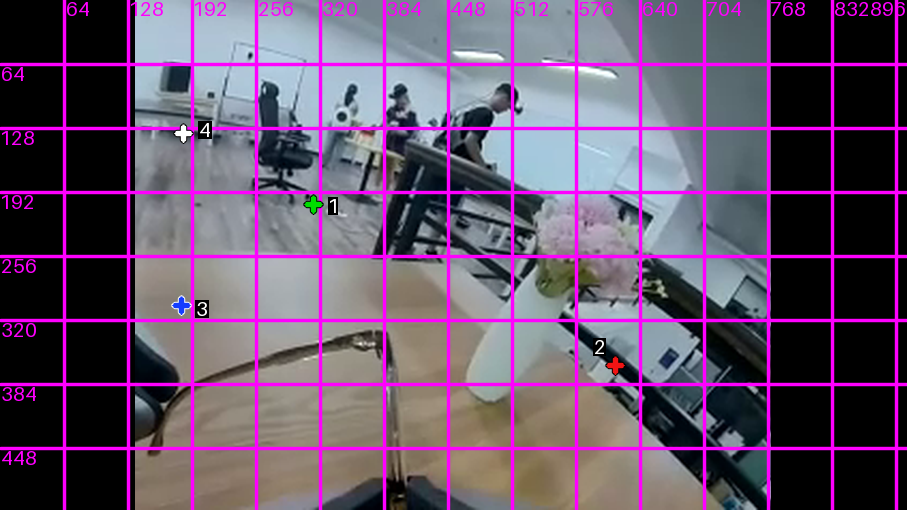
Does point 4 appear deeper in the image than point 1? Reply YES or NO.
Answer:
YES
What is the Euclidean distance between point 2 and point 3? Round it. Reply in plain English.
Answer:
Close to 0.9 metres.
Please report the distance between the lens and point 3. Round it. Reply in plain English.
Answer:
About 0.3 metres from the camera.
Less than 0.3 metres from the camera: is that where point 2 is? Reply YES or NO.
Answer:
NO
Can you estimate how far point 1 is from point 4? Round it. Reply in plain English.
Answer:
My estimate is 3.6 metres.
